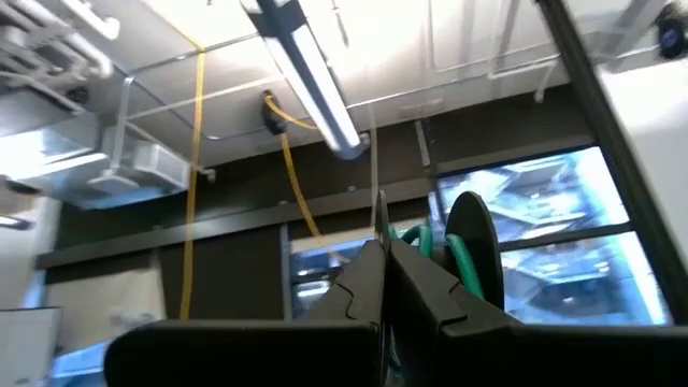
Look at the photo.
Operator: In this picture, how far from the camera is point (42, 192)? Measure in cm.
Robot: about 347.9 cm
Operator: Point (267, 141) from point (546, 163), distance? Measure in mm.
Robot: about 2767 mm
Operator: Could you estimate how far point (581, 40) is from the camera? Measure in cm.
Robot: about 63.4 cm
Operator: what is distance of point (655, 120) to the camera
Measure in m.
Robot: about 2.678 m
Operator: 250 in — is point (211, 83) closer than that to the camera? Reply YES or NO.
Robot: YES
